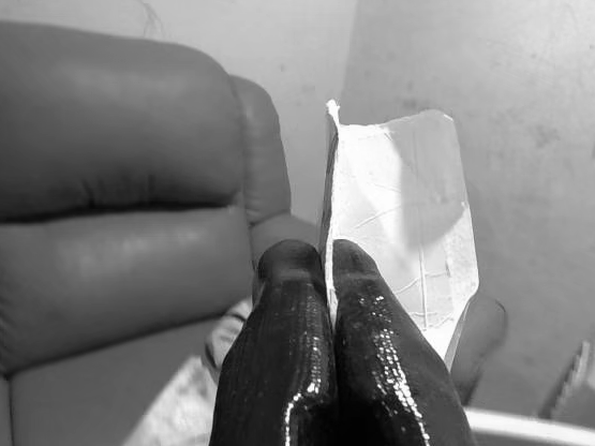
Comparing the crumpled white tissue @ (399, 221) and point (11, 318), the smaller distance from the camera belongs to the crumpled white tissue @ (399, 221).
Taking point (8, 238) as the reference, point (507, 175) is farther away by 26 centimetres.
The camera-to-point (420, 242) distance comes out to 13 centimetres.
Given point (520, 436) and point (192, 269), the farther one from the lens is point (192, 269).
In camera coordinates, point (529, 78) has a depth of 100 centimetres.
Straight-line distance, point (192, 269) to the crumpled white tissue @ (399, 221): 78 centimetres.
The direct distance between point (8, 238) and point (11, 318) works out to 15 centimetres.
